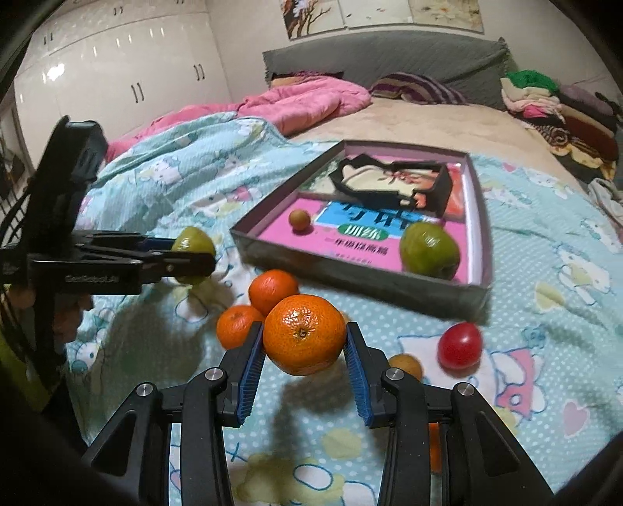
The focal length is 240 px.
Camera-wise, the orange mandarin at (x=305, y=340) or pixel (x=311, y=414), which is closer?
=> orange mandarin at (x=305, y=340)
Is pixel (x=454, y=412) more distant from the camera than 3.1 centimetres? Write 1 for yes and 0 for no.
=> 1
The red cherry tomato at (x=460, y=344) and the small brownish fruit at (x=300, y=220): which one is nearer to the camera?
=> red cherry tomato
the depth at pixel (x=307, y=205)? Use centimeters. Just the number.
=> 28.8
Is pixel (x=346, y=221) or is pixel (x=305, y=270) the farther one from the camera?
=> pixel (x=346, y=221)
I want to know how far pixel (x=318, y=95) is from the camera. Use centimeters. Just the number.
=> 79.8
